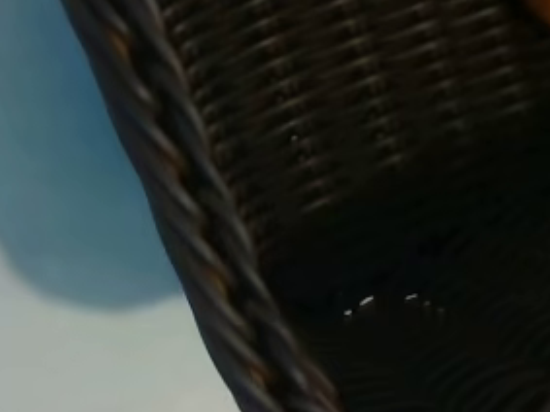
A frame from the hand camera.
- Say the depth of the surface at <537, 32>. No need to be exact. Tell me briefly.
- Somewhere near 9 in.
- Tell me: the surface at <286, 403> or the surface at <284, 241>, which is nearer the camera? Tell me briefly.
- The surface at <286, 403>, by the look of it.
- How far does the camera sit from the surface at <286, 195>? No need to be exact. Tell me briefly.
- Roughly 8 in from the viewpoint.
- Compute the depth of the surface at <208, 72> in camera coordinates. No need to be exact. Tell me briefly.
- The surface at <208, 72> sits about 8 in away.
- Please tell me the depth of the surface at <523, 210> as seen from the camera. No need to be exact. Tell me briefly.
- I'd say 9 in.
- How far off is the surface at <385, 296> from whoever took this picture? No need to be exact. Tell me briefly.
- Maybe 8 in.
